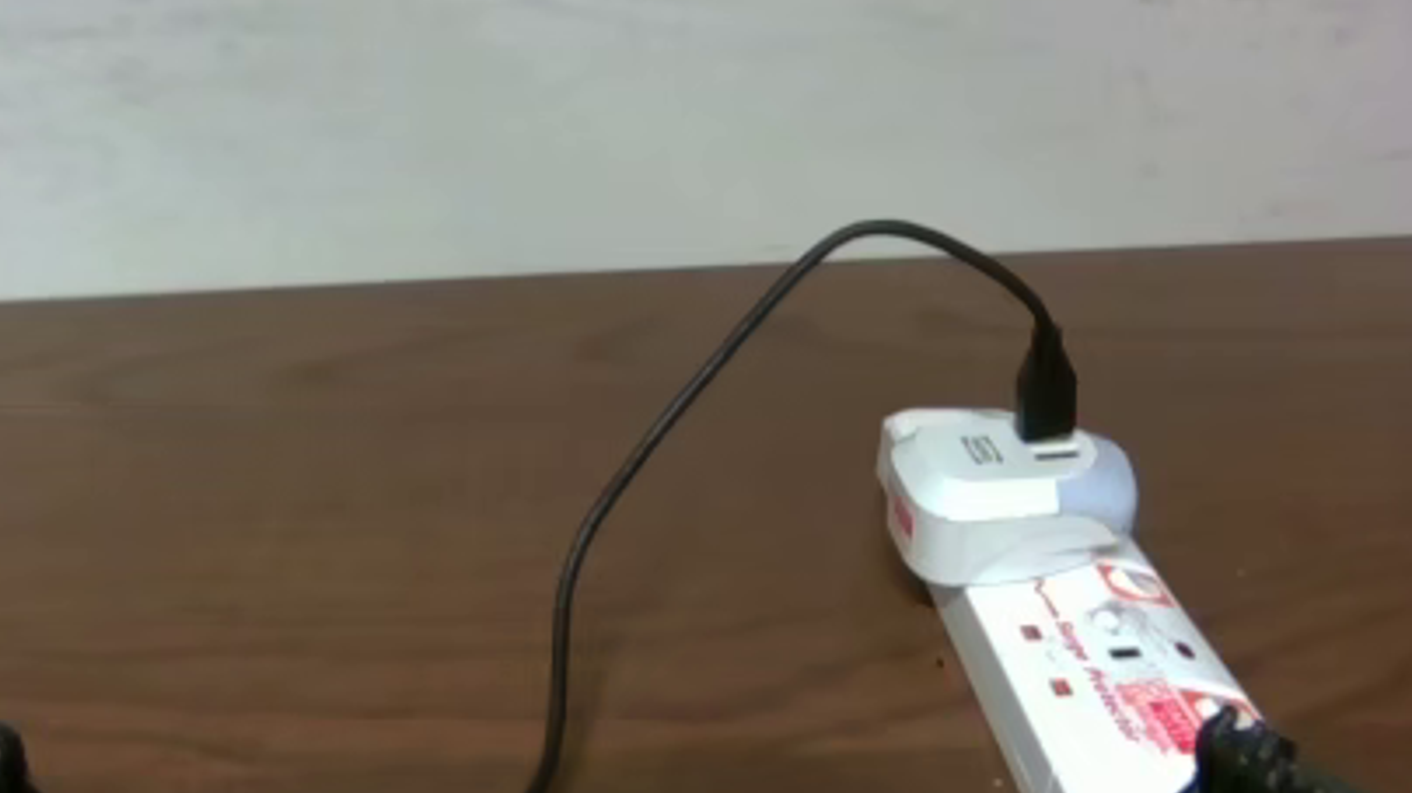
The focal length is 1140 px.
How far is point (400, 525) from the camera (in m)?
0.42
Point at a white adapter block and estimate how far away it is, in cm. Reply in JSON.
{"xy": [1102, 679], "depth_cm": 29.7}
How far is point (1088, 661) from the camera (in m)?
0.30
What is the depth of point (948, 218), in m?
0.60
